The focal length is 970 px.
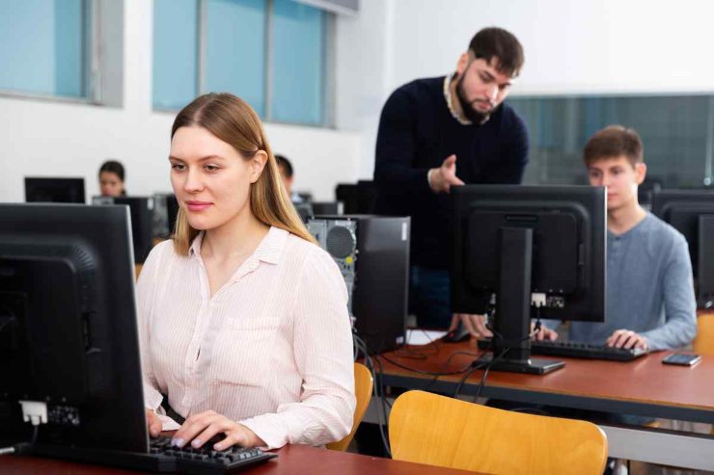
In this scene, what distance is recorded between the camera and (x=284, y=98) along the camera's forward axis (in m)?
9.01

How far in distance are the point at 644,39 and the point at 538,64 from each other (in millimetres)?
936

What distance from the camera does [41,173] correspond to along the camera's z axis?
245 inches

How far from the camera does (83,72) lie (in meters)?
6.84

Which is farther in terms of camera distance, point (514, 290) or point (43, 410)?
point (514, 290)

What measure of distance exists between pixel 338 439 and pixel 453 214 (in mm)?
1008

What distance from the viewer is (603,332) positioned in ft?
9.87

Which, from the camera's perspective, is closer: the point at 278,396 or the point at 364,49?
the point at 278,396

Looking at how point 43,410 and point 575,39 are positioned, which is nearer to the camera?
point 43,410

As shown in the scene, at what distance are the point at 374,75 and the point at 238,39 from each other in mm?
1609

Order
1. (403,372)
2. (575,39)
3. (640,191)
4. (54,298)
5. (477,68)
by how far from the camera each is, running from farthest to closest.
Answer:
(575,39)
(640,191)
(477,68)
(403,372)
(54,298)

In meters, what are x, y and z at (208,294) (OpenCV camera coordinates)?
(-0.28, 0.11, 1.85)

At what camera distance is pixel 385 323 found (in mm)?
2779

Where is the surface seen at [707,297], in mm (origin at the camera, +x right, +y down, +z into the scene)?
(1311, 224, 3631)

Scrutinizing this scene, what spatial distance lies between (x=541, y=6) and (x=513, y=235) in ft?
21.9

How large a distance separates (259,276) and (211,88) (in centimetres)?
632

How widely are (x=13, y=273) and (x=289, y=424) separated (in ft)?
1.90

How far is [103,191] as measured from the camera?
6.32m

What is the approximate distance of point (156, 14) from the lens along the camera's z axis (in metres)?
7.41

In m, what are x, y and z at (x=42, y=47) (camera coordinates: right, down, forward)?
(-2.09, -1.27, 6.47)

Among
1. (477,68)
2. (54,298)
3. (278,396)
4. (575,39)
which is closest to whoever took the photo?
(54,298)

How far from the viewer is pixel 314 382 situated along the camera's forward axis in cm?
178

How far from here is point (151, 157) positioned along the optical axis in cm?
709
